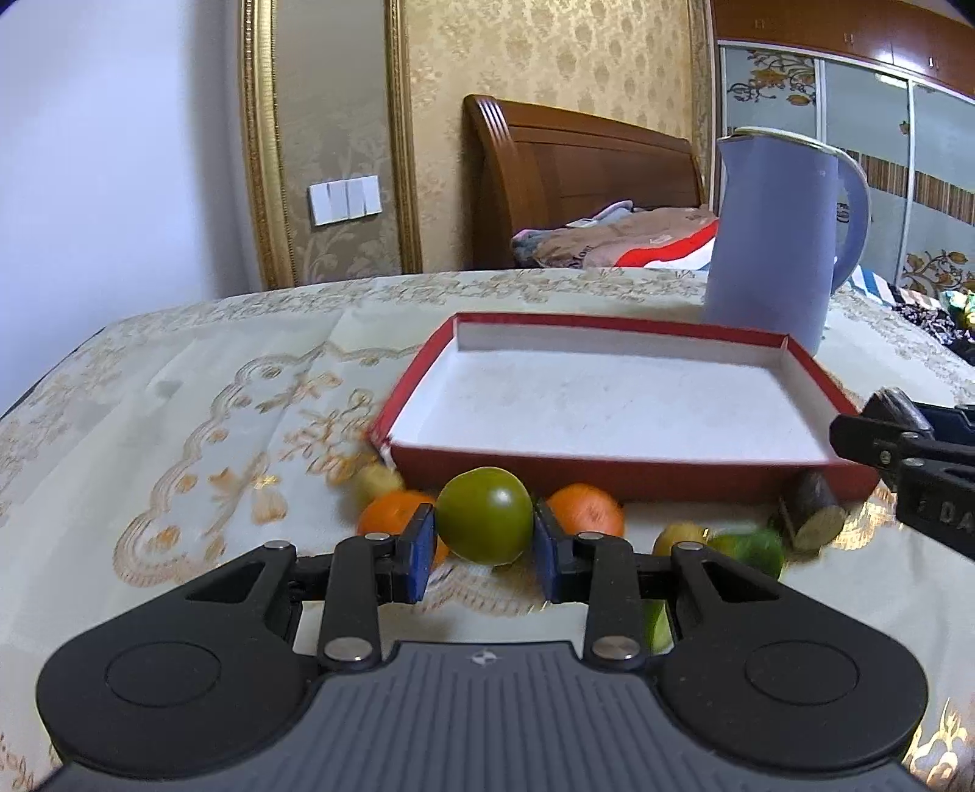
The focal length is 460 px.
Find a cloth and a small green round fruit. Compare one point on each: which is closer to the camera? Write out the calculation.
Cloth: at (194, 435), depth: about 30.5 cm
Small green round fruit: at (482, 512), depth: about 13.6 cm
Compare the depths: 13.6 < 30.5
Closer to the camera: small green round fruit
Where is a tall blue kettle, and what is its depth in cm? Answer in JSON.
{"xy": [777, 268], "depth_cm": 37.0}
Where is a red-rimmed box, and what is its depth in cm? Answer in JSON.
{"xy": [631, 408], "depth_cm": 32.1}
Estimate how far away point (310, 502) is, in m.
0.247
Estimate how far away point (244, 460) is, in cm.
28.1
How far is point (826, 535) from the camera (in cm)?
18.9
